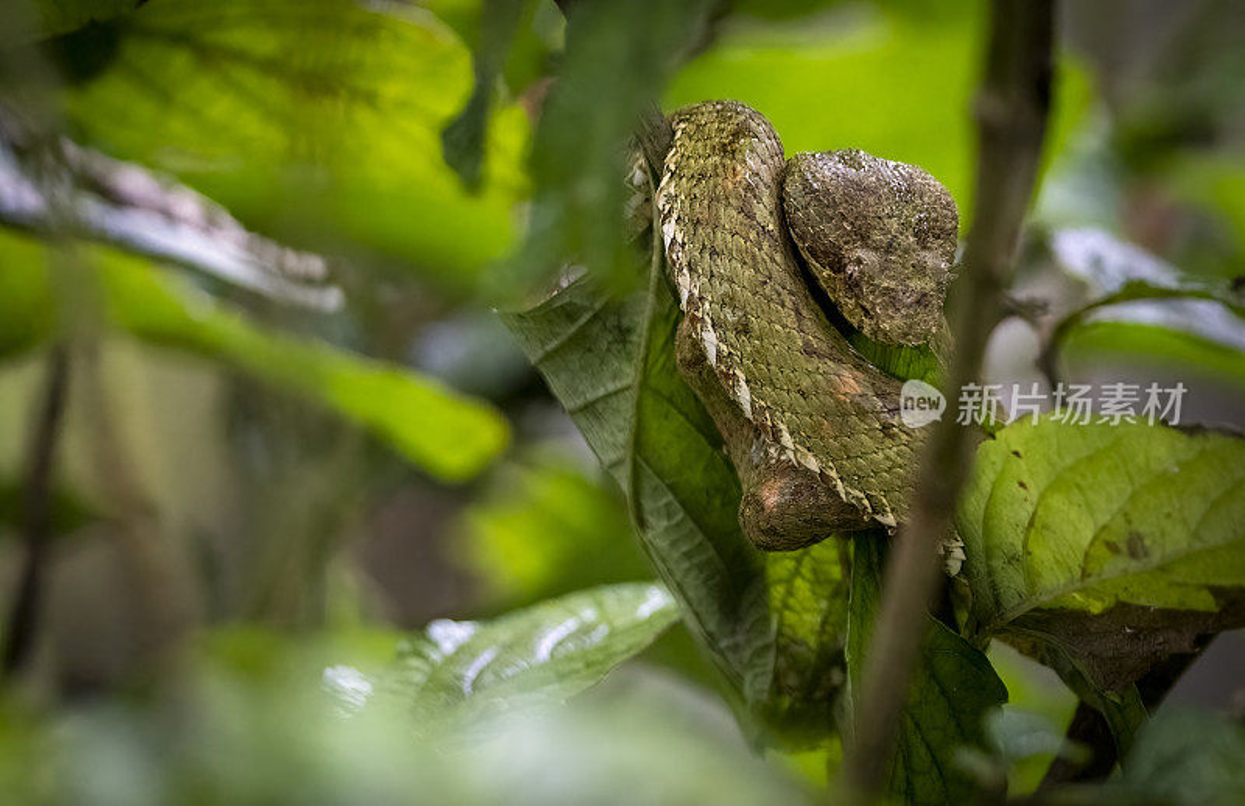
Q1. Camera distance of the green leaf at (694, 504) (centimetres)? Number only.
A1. 27.4

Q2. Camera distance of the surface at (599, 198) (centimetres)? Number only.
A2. 19.7

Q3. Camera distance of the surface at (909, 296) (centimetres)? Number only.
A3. 27.2

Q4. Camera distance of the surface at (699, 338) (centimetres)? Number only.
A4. 26.0

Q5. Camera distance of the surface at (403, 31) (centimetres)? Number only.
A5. 30.5

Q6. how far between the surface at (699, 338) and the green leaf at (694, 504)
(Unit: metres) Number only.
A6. 0.031

